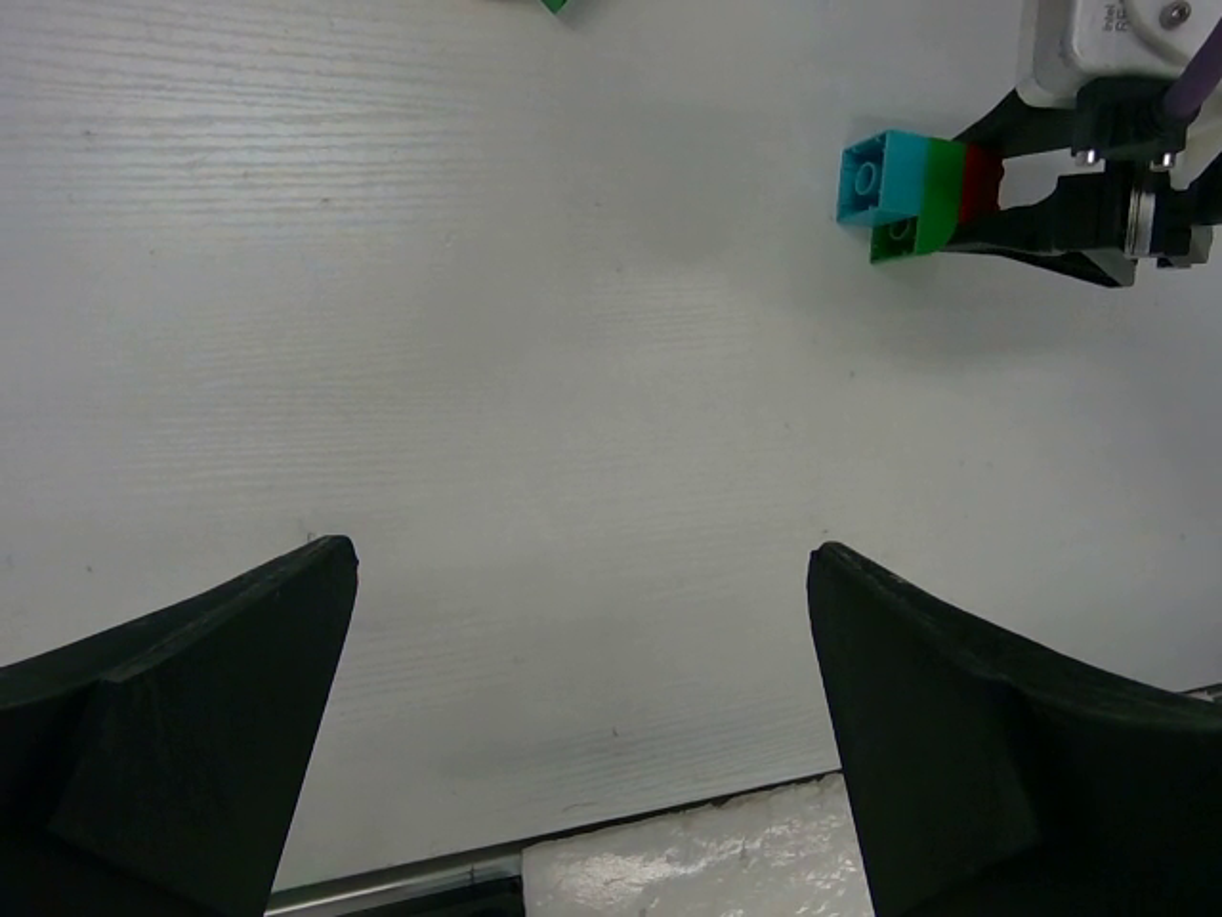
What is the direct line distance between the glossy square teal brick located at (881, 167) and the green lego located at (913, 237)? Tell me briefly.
Around 1.4 inches.

